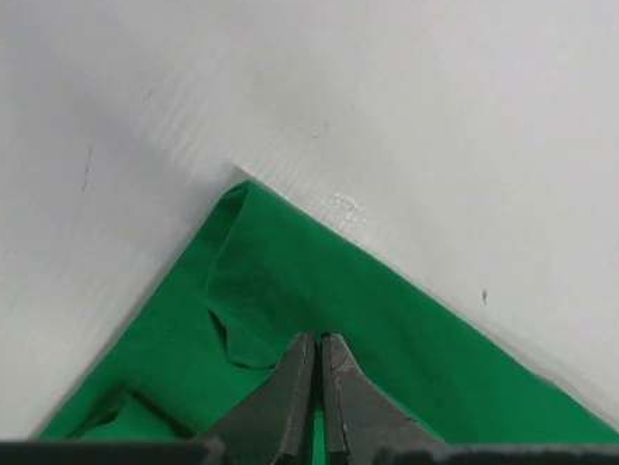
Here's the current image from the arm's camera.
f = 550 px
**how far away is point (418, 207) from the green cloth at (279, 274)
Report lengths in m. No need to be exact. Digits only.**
0.07

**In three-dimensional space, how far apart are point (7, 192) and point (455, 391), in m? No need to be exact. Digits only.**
0.21

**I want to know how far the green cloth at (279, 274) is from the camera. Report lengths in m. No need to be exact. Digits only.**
0.23

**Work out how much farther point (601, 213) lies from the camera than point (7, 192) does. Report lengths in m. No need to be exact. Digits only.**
0.07

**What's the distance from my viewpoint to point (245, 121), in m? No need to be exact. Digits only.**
0.22

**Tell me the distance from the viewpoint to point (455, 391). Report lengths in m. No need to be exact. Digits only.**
0.26

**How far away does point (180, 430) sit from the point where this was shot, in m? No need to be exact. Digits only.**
0.23

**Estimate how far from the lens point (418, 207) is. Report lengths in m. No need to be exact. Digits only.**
0.24

